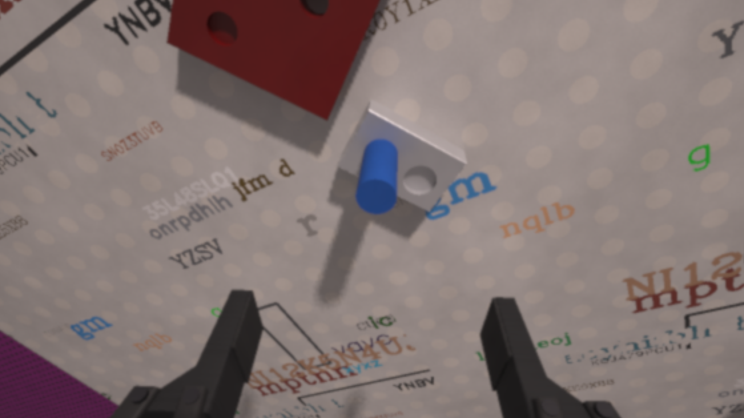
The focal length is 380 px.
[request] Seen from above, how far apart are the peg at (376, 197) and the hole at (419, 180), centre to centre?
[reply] 1 in
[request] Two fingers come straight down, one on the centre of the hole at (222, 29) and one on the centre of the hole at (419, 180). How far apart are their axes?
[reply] 5 in
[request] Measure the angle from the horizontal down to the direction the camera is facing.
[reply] 56°
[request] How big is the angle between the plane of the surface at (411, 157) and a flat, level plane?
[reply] 0°
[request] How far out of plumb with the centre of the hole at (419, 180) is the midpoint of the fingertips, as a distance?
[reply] 1 in
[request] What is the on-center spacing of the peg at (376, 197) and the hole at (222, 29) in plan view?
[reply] 4 in
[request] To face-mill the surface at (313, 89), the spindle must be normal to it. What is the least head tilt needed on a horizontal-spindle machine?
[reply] 90°
